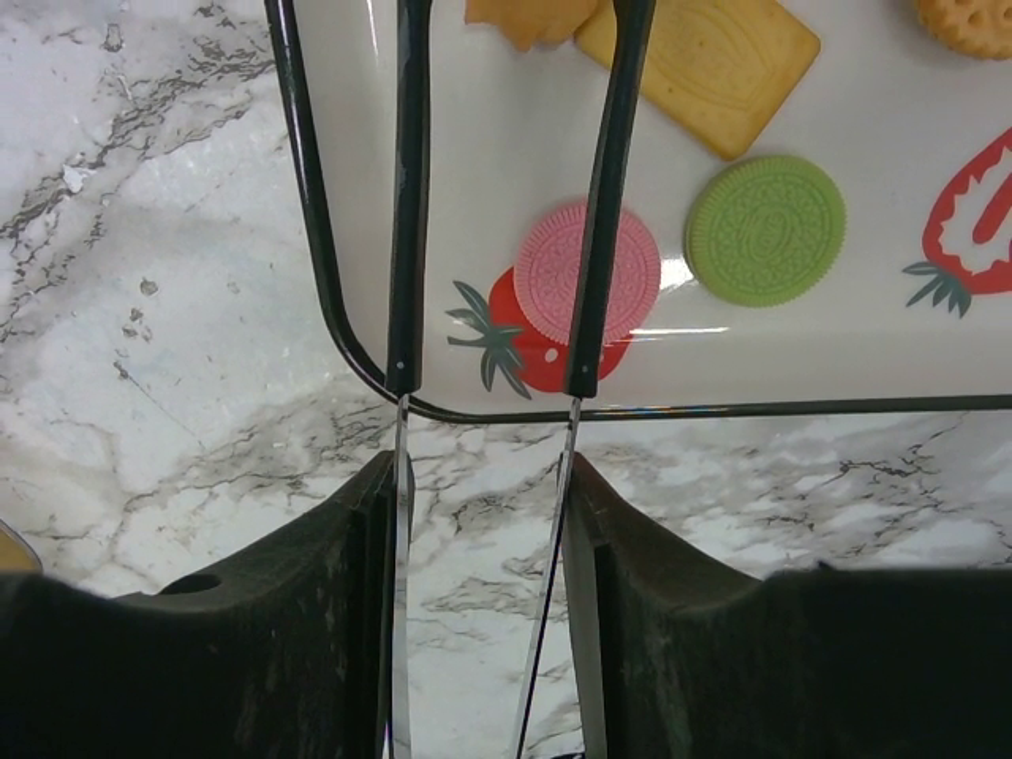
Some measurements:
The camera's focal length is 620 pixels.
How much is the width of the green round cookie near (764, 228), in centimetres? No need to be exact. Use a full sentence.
From the image, the width of the green round cookie near (764, 228) is estimated at 4cm.
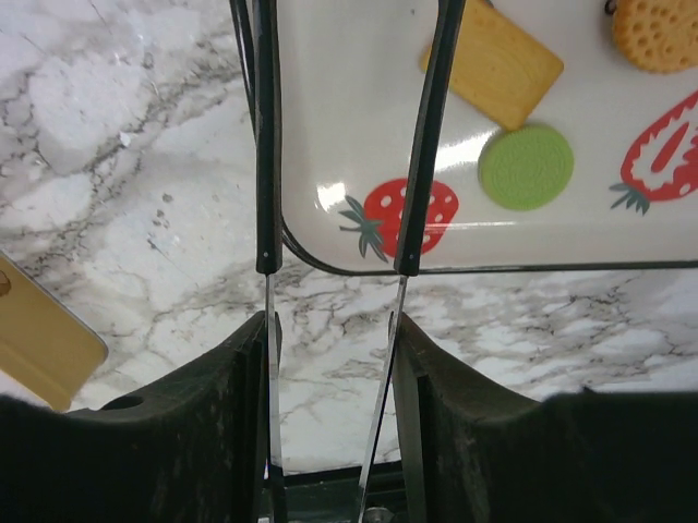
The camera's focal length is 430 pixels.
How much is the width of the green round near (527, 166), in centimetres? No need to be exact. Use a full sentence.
From the image, the width of the green round near (527, 166) is estimated at 4cm.
